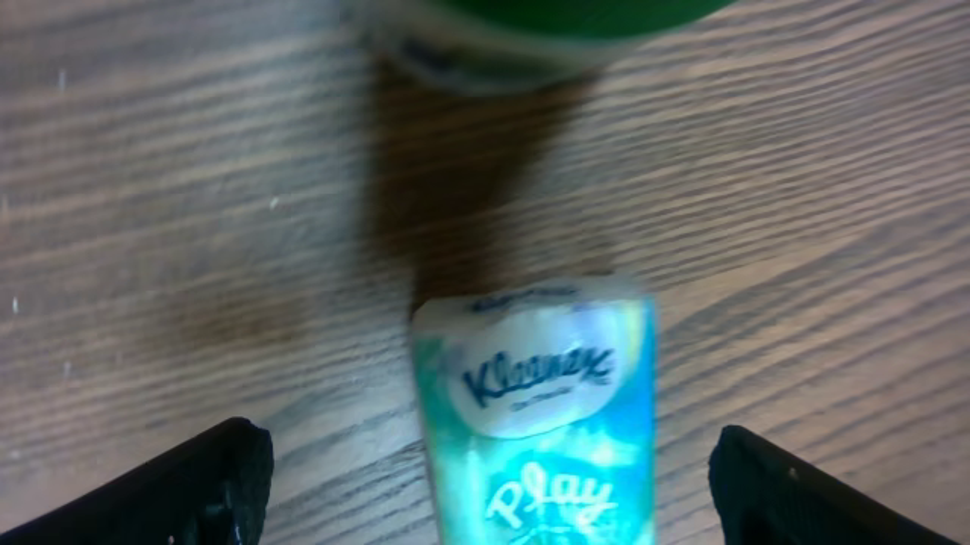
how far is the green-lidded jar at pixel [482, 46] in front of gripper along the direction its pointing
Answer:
0.047 meters
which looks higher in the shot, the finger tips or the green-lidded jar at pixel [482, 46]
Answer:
The green-lidded jar at pixel [482, 46]
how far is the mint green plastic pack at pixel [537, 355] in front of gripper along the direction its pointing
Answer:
0.010 meters
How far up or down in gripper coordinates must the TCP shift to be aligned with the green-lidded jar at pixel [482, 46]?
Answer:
Up 0.070 meters
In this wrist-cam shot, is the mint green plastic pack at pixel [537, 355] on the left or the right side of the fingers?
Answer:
Right
